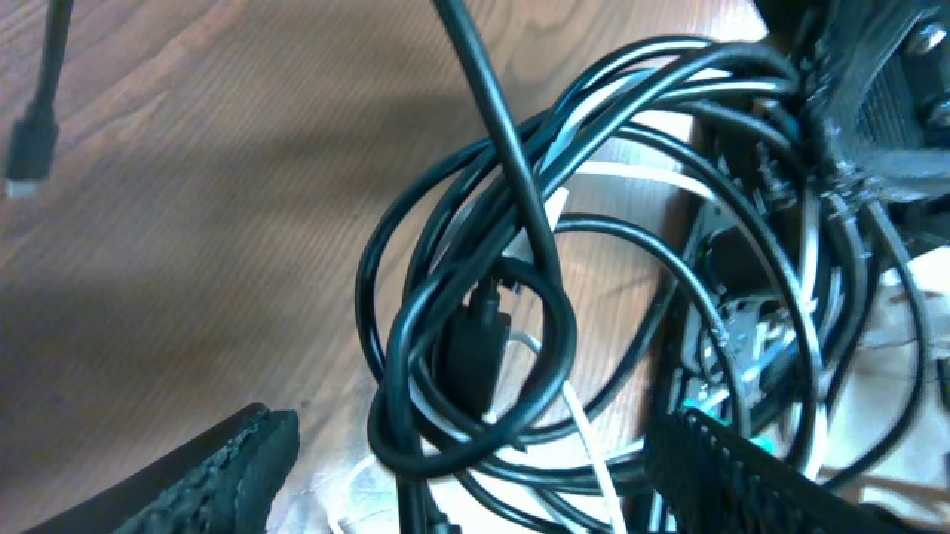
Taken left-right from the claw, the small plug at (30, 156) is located 9.4 inches left.
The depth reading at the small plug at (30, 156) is 10.0 inches.
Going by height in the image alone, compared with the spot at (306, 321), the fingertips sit lower.
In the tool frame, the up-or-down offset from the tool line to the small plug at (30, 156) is 0.5 inches up.
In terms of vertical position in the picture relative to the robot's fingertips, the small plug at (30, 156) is further up.
